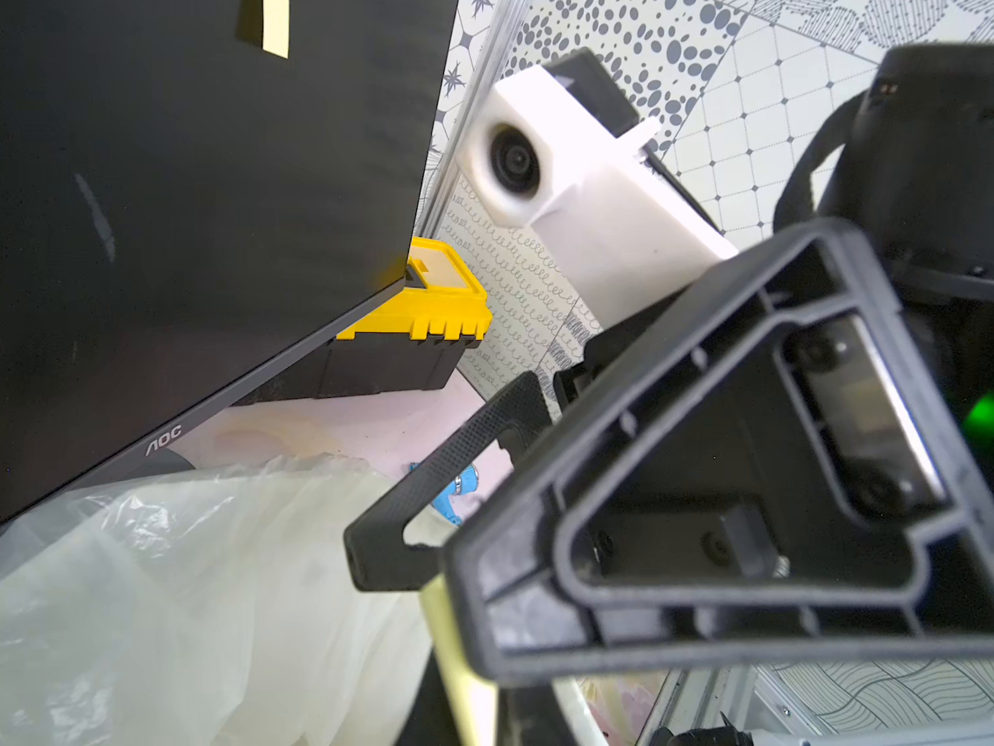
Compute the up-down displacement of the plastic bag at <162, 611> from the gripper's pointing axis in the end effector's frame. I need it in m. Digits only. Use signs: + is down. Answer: 0.058
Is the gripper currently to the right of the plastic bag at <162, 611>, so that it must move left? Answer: yes
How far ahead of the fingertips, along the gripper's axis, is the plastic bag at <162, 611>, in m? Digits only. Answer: 0.034
